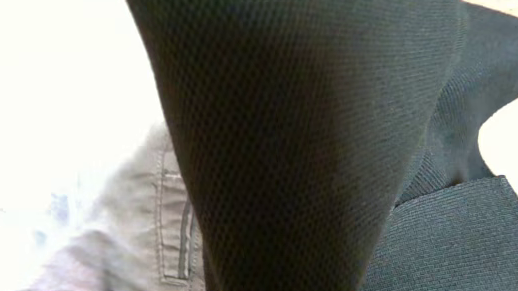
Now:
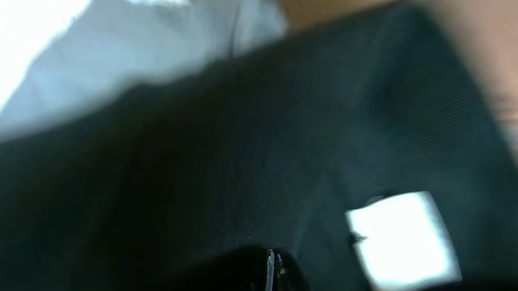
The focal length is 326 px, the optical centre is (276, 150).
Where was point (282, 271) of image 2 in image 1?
on the gripper
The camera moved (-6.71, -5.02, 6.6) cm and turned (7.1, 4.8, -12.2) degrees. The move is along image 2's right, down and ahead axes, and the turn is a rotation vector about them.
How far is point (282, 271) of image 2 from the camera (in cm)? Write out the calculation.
Same point in image 1: it moves with the camera, so can't triangulate
Estimated depth: about 7.7 cm
